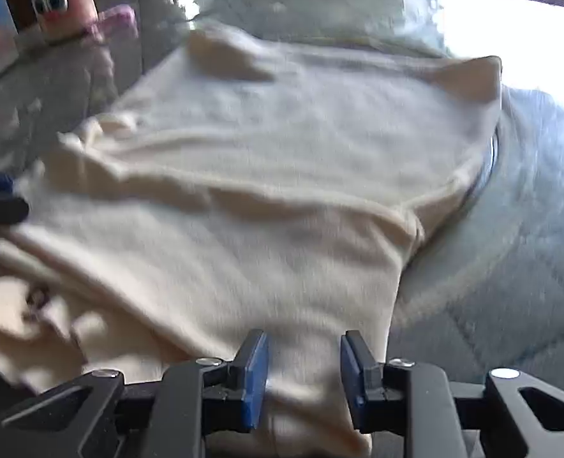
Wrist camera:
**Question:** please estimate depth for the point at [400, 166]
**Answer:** Somewhere near 27.1 centimeters.

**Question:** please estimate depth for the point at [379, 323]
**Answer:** Somewhere near 18.3 centimeters.

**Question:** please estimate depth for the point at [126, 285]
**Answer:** Somewhere near 20.6 centimeters.

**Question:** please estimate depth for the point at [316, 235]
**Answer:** Somewhere near 21.4 centimeters.

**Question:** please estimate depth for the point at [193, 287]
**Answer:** Somewhere near 20.7 centimeters.

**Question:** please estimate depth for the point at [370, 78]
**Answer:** Somewhere near 35.3 centimeters.

